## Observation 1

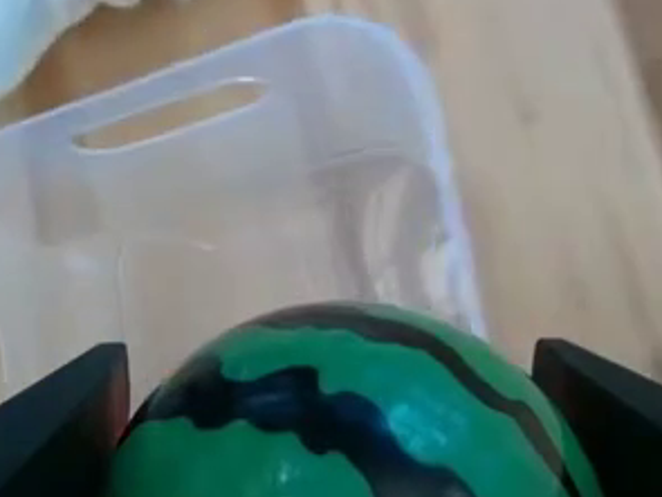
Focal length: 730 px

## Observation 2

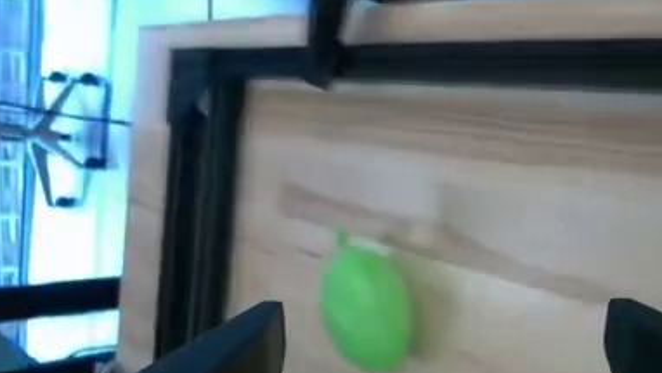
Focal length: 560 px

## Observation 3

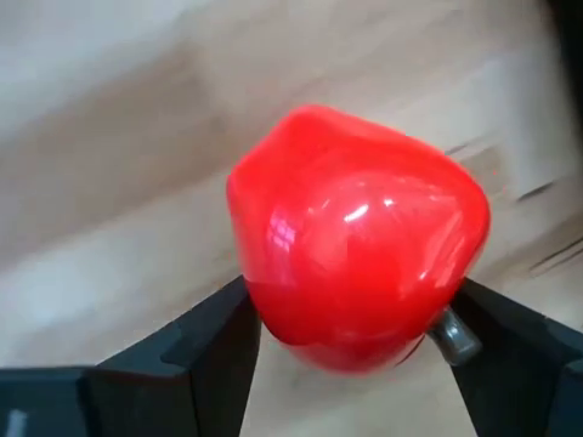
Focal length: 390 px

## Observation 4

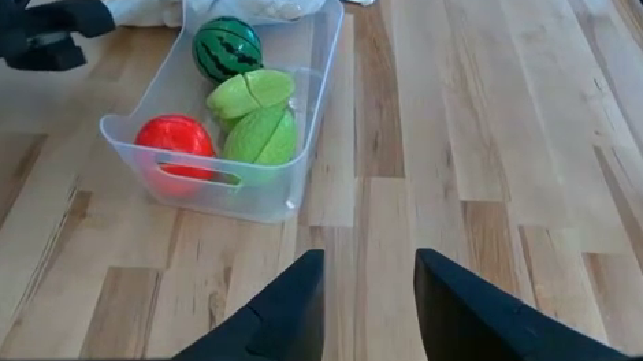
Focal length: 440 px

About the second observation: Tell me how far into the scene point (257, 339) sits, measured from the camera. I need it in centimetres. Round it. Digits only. 9
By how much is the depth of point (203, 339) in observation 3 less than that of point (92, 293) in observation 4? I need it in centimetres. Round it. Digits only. 24
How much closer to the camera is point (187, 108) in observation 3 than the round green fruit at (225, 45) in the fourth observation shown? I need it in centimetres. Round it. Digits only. 27
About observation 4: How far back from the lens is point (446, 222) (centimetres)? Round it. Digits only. 35
